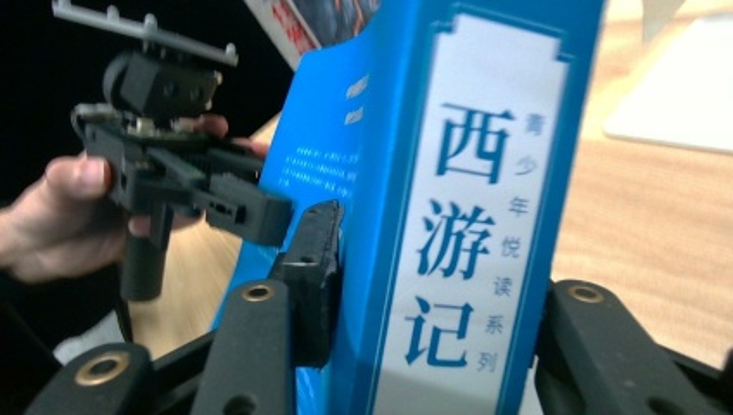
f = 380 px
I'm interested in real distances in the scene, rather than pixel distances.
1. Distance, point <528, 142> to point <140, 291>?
245 mm
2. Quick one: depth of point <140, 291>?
231 mm
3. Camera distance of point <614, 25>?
320 mm
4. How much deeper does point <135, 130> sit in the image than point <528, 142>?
142 mm
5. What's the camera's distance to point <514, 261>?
65 mm
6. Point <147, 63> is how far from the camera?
197 mm
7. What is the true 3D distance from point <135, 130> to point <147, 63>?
37 mm
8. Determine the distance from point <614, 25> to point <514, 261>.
358 mm
